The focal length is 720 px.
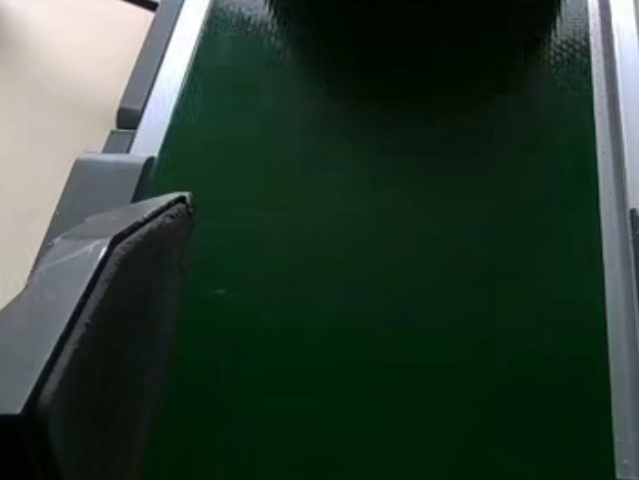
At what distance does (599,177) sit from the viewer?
0.425 feet

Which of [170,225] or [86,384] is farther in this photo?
[170,225]

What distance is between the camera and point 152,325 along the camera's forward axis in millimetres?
84

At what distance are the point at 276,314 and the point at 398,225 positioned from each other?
0.03 meters

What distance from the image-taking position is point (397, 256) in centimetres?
12.6

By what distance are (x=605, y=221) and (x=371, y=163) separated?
0.04 metres

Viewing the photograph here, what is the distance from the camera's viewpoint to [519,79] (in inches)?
5.58

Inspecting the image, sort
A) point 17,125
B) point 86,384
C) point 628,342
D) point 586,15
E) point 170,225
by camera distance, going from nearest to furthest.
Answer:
point 86,384 → point 170,225 → point 628,342 → point 586,15 → point 17,125

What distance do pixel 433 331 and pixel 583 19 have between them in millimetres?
77

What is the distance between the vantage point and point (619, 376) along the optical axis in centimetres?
11.1

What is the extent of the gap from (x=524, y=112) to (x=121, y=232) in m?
0.09

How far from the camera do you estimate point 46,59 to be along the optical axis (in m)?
0.22

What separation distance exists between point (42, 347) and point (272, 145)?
83 millimetres

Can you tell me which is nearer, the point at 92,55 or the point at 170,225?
the point at 170,225

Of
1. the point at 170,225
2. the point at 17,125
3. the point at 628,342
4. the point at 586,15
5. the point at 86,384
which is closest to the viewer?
the point at 86,384

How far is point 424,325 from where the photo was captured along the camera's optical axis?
0.392ft

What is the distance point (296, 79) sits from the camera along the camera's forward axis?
0.484 feet

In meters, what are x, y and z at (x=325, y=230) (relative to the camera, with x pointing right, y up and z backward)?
(0.001, 0.002, -0.131)

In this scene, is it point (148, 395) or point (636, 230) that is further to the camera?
point (636, 230)

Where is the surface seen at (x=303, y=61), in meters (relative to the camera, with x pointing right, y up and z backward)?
(-0.003, 0.038, -0.150)

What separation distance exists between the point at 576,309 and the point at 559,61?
5.4 cm

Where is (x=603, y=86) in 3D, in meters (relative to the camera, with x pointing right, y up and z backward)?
(0.056, 0.030, -0.137)

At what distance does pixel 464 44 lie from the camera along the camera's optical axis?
147mm
